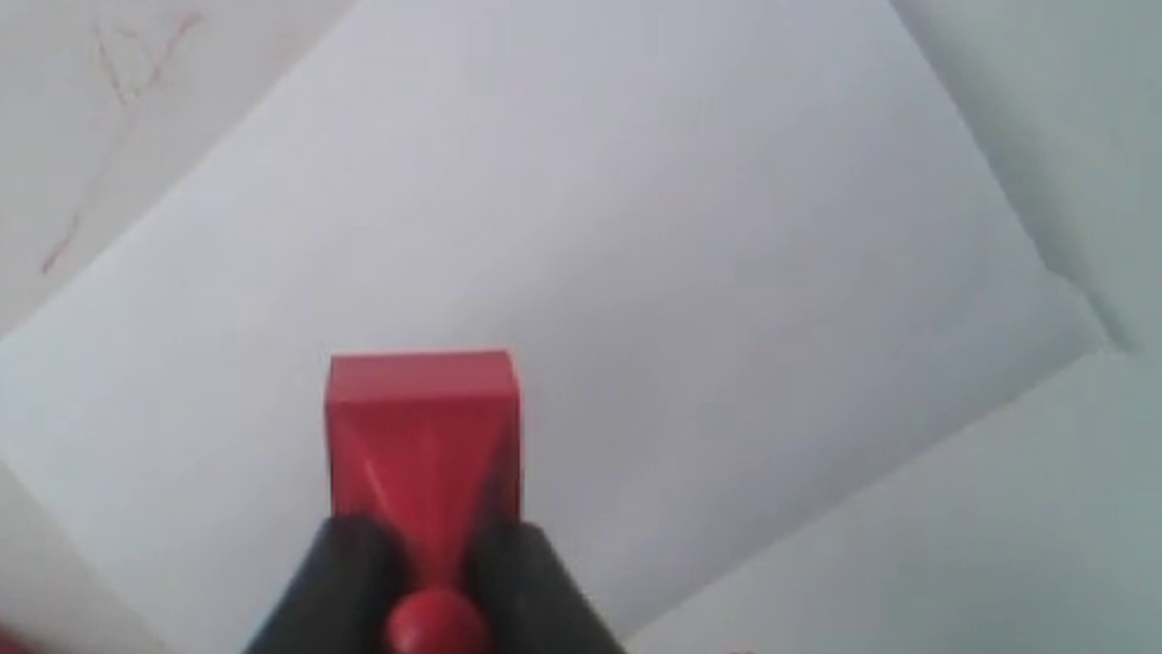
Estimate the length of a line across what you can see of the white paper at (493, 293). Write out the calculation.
True size ≈ 14.5 cm
Edge pixels: (87, 559), (904, 26)
Apparent size = √((904 - 87)² + (559 - 26)²) = 975 px
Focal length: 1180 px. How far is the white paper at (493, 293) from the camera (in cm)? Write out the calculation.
Depth = focal length · true size / apparent size = 1180 · 14.5 / 975 = 17.5 cm
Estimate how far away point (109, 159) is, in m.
0.172
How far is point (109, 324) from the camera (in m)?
0.177
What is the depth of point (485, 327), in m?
0.176
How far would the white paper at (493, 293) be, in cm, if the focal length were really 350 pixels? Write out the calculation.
Depth = focal length · true size / apparent size = 350 · 14.5 / 975 = 5.2 cm
